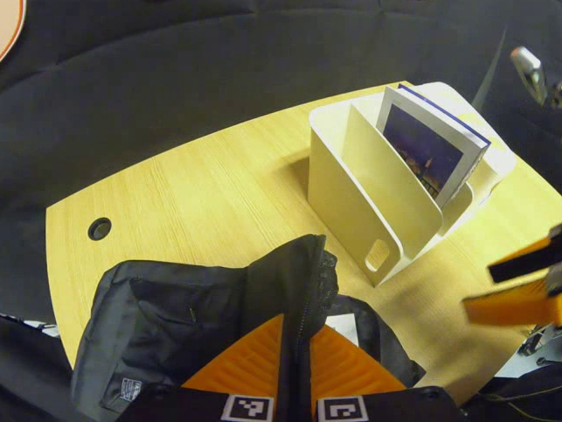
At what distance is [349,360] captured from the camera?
9.6cm

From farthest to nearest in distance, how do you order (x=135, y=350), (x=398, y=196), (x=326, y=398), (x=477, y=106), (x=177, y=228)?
(x=477, y=106)
(x=177, y=228)
(x=398, y=196)
(x=135, y=350)
(x=326, y=398)

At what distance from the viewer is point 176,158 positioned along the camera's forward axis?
1.946 feet

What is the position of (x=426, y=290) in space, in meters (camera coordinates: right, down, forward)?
(0.243, 0.150, 0.404)

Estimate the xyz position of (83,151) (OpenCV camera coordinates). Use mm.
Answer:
(-415, -140, 468)

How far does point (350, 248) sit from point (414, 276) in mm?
128

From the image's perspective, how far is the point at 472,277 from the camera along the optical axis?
0.41m

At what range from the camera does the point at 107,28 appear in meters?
0.28

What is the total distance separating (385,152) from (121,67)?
463mm

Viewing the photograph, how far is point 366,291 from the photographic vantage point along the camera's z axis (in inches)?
16.11

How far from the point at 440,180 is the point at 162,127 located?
0.54 metres

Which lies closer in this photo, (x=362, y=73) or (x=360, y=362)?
(x=360, y=362)

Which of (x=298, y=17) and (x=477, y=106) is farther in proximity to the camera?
(x=477, y=106)

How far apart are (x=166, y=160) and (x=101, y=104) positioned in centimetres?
21.8

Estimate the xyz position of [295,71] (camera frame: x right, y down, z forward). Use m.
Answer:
(0.032, -0.364, 0.569)

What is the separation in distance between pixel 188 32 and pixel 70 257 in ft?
1.74

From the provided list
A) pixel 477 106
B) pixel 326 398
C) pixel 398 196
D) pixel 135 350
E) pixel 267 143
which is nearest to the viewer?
pixel 326 398

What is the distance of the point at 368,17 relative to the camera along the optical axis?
0.48 metres

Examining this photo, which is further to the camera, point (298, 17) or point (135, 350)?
point (298, 17)

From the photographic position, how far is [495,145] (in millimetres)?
424

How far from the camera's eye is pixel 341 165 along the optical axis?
339mm

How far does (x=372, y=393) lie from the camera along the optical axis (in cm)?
7.2

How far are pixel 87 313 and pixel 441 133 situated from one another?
63.5 centimetres
